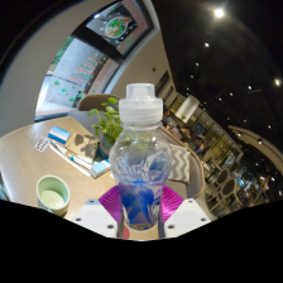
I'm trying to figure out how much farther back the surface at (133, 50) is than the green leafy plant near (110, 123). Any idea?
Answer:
roughly 3.1 ft
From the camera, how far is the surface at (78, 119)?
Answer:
roughly 3.2 ft
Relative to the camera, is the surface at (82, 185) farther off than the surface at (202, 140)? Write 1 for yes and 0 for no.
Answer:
0
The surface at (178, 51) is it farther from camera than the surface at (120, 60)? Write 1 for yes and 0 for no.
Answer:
1
